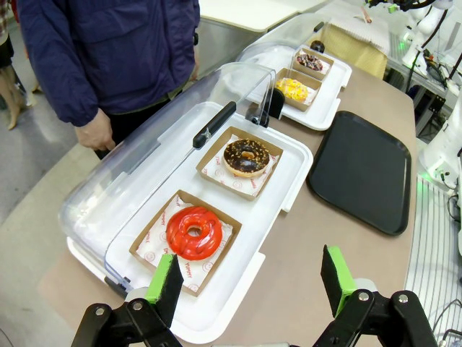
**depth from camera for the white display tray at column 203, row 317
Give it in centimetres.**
35.6 cm.

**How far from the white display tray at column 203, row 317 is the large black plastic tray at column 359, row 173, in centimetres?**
46.5 cm.

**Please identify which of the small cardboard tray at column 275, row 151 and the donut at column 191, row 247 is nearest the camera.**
The donut.

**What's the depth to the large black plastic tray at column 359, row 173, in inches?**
22.5 in.

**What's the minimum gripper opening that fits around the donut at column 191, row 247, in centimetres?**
8.9 cm.

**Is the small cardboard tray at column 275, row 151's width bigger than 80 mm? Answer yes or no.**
Yes.

